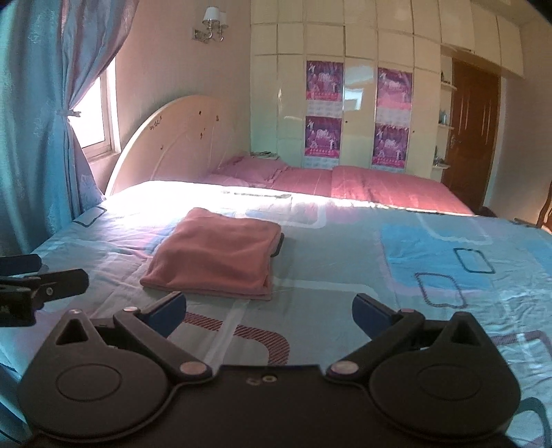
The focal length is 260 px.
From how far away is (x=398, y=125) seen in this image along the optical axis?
7.917 ft

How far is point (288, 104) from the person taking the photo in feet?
8.347

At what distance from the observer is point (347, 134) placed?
2600mm

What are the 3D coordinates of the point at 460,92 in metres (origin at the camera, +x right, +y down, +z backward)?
(2.311, -1.861, -2.202)

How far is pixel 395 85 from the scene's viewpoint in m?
2.181

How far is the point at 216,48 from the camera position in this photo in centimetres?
168.0

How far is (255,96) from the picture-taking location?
254.2 cm

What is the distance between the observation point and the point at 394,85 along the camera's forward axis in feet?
7.159

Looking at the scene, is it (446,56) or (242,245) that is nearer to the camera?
(242,245)

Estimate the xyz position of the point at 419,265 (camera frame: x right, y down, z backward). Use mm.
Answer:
(314, 52, -502)

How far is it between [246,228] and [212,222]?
9.8cm

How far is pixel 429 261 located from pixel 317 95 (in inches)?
98.91

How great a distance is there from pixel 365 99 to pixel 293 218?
238.9 centimetres

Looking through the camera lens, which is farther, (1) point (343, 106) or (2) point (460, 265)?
(1) point (343, 106)

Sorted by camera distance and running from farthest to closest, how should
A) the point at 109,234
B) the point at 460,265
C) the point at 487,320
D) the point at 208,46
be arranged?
the point at 208,46 > the point at 109,234 > the point at 460,265 > the point at 487,320

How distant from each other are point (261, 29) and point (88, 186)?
251.1 cm

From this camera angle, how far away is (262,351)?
0.357 metres

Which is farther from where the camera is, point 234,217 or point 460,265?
point 234,217

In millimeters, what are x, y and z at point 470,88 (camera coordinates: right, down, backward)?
(2462, -1928, -2125)

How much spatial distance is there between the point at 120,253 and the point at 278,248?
1.229 feet

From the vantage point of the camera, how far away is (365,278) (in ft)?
1.572

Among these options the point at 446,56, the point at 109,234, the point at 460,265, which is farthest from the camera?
the point at 446,56

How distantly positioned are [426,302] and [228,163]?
6.786 ft
